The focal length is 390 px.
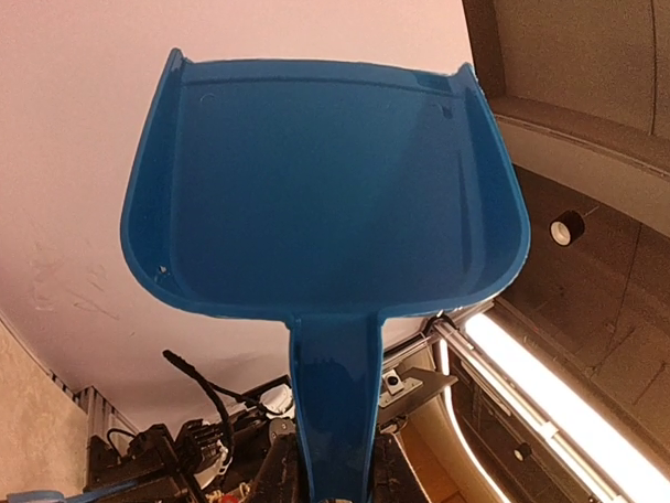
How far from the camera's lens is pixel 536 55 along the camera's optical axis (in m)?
2.473

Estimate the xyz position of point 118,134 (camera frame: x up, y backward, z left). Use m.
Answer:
(0.170, -0.483, 0.310)

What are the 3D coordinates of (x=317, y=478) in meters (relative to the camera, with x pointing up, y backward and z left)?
(-0.051, -0.077, 0.004)

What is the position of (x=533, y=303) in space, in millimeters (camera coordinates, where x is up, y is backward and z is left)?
(-535, -3654, -2059)

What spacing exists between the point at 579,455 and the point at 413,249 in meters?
0.648

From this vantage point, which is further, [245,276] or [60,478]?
[60,478]

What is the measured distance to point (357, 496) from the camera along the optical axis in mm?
76

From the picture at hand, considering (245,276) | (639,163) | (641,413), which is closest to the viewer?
(245,276)

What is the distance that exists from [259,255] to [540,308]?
410.7cm

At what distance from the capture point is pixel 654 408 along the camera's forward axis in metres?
2.394

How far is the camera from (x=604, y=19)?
178.3 centimetres

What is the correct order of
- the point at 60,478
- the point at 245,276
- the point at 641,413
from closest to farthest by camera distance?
the point at 245,276
the point at 60,478
the point at 641,413

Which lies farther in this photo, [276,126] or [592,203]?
[592,203]

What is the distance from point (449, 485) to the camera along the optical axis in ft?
14.767

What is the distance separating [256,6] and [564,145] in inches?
93.44

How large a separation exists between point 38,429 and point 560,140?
280.5cm

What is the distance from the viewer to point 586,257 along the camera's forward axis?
2.808 m

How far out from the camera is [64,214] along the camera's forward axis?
495 mm

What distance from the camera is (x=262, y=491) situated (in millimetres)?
66

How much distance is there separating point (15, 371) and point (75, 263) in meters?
0.202

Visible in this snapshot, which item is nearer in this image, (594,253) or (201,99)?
(201,99)

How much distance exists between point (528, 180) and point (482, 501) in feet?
13.318

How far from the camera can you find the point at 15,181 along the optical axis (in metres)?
0.439
